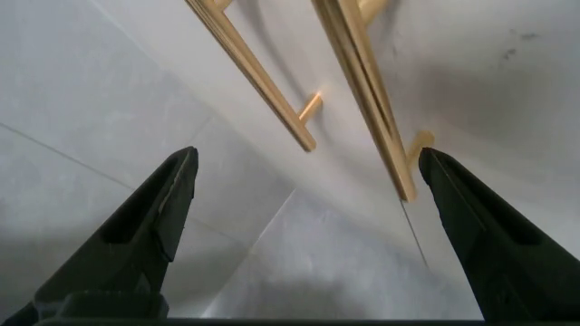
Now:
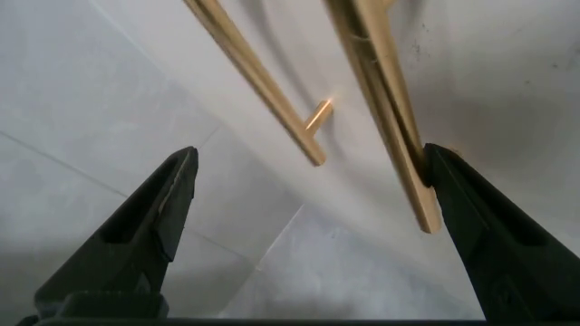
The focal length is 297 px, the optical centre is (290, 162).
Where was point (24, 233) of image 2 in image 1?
[26, 222]
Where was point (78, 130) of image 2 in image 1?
[75, 121]
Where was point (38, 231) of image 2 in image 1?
[39, 220]
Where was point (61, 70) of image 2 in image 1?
[56, 61]
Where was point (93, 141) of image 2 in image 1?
[90, 132]
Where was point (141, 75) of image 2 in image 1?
[136, 66]
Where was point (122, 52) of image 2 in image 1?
[116, 43]
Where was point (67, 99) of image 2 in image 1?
[63, 90]
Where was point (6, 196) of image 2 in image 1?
[7, 186]
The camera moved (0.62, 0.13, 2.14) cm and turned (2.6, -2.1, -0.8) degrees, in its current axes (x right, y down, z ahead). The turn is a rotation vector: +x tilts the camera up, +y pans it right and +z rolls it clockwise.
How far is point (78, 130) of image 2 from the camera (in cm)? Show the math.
Same point in image 1: (75, 121)
Lens distortion: small
With the camera's turn undone = (75, 121) rotated by (-2.6, 2.1, 0.8) degrees = (93, 133)
Parallax in x = 93 − 78 = 15 px
Pixels from centre = 93 − 290 = -197 px
Depth = (focal length × move right − pixels from centre × move ahead) / parallax = (297 × 0.62 − (-197) × 2.14) / 15 = (184.14 − (-421.58)) / 15 = 605.72 / 15 = 40.4 cm
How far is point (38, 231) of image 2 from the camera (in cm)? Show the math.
Same point in image 1: (39, 220)
Lens distortion: small
With the camera's turn undone = (39, 220) rotated by (-2.6, 2.1, 0.8) degrees = (54, 229)
Parallax in x = 54 − 38 = 16 px
Pixels from centre = 54 − 290 = -236 px
Depth = (focal length × move right − pixels from centre × move ahead) / parallax = (297 × 0.62 − (-236) × 2.14) / 16 = (184.14 − (-505.04)) / 16 = 689.18 / 16 = 43.1 cm
